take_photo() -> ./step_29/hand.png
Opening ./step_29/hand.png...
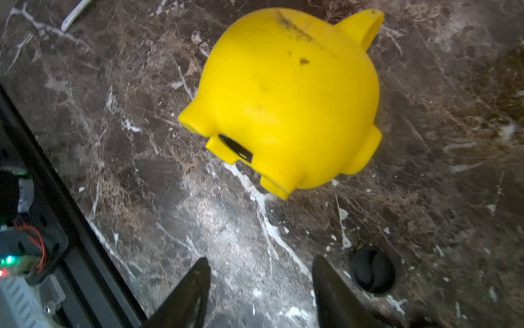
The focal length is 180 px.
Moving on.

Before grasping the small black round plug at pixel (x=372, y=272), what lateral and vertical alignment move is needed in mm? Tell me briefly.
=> Slide 93 mm right and 57 mm down.
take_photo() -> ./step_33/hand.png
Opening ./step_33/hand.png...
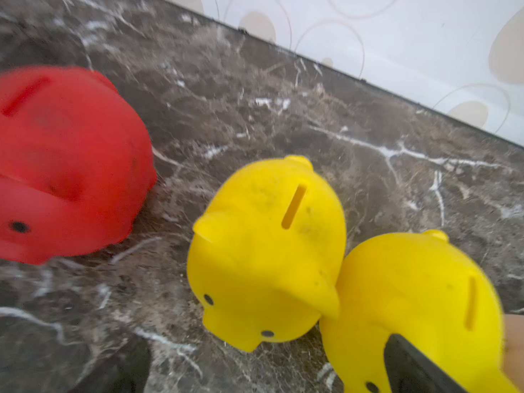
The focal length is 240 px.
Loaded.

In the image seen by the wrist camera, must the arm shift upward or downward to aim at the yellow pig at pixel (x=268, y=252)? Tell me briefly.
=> Up in the wrist-cam view.
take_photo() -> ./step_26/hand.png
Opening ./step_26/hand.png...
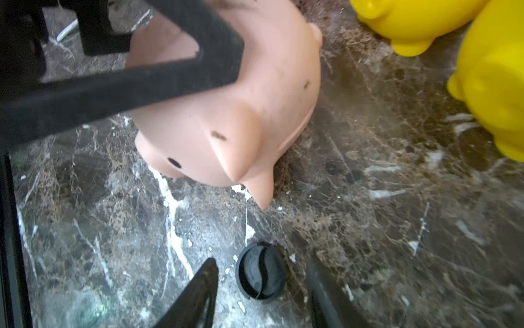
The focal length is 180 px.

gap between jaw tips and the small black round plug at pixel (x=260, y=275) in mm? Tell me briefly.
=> The fingertips are 45 mm from the small black round plug at pixel (x=260, y=275).
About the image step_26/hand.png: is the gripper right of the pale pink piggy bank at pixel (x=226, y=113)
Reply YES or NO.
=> YES
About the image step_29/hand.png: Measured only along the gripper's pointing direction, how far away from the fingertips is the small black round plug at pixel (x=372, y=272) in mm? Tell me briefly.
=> About 37 mm.
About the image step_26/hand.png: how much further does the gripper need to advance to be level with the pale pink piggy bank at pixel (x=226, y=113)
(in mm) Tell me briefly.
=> About 10 mm along the axis.
